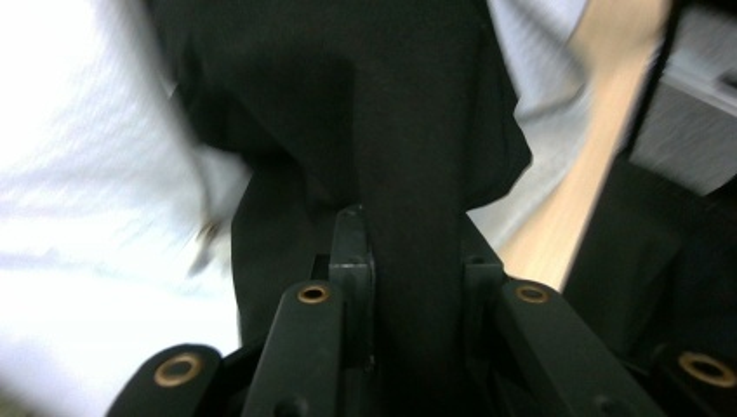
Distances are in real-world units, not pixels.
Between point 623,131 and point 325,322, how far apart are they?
0.850 feet

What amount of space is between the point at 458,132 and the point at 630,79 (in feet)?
0.769

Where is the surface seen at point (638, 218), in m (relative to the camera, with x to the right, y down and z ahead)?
(0.194, 0.007, 0.269)

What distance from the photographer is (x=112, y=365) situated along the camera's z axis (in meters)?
0.177

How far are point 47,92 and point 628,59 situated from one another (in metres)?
0.358

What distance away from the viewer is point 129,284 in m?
0.186

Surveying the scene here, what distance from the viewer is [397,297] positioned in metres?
0.080

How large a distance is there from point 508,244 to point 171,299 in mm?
183

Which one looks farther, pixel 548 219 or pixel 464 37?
pixel 548 219

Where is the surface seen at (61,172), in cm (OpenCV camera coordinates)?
(-16.1, -1.9, 19.6)

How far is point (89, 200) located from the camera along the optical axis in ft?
0.636

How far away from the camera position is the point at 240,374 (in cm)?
6.5

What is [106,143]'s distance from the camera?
0.663 feet

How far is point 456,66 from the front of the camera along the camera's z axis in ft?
0.296

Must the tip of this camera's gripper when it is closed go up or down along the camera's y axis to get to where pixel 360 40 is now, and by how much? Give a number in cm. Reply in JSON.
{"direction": "up", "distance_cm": 5.0}

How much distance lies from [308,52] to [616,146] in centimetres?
22.2

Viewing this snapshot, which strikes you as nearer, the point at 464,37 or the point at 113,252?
the point at 464,37

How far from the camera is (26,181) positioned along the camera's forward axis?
0.194 meters

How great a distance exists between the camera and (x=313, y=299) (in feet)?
0.234

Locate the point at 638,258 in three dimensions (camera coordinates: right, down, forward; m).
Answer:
(0.184, 0.034, 0.256)

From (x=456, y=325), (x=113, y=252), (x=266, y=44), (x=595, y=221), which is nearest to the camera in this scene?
(x=456, y=325)

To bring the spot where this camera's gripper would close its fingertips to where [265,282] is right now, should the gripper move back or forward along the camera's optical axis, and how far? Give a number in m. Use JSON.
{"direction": "forward", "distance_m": 0.066}

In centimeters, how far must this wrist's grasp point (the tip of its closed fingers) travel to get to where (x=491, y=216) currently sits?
12.0

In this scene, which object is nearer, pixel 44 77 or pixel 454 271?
pixel 454 271

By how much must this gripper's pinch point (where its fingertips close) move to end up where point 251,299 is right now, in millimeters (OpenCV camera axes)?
(-66, 36, 66)

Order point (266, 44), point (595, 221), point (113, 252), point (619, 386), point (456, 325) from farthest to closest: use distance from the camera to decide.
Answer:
point (595, 221) → point (113, 252) → point (266, 44) → point (456, 325) → point (619, 386)

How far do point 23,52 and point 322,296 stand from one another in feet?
0.833
